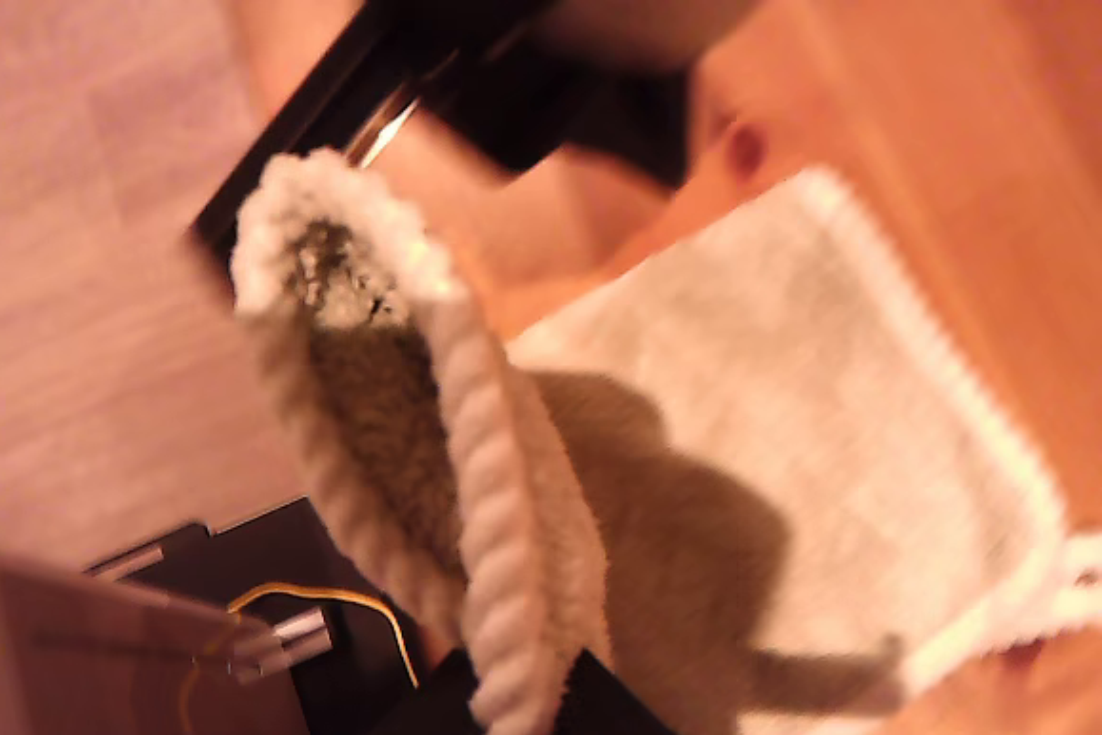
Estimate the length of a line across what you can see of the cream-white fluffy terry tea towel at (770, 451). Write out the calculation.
True size: about 13.9 cm
Edge pixels: (659, 255), (910, 698)
Apparent size = sqrt((910 - 659)^2 + (698 - 255)^2) = 509 px
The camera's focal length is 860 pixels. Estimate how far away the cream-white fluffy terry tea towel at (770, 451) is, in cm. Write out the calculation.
Distance from the camera = focal length * true size / apparent size = 860 * 13.9 / 509 = 23.5 cm
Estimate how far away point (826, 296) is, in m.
0.248
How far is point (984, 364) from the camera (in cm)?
24.5
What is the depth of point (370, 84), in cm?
16.1
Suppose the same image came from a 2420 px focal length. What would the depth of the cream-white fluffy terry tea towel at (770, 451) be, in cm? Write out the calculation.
Distance from the camera = focal length * true size / apparent size = 2420 * 13.9 / 509 = 66.1 cm
